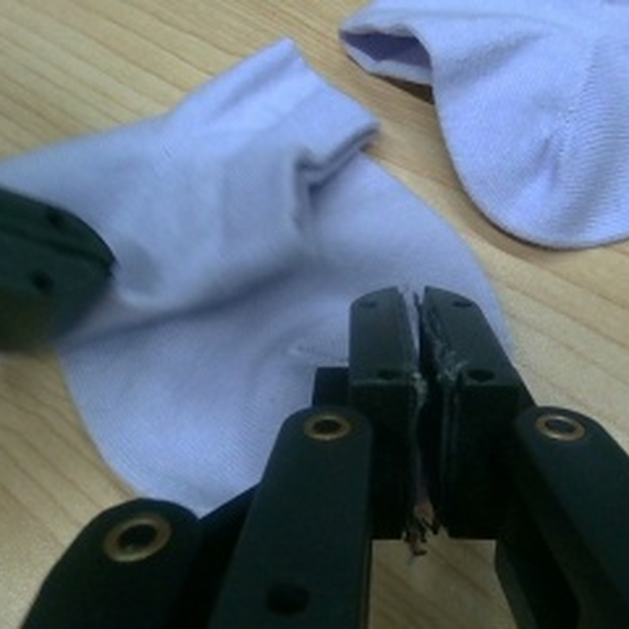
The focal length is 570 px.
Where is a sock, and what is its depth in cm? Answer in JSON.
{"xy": [258, 226], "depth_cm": 10.1}
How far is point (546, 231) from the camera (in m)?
0.123
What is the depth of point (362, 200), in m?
0.119
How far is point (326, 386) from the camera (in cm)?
8.3
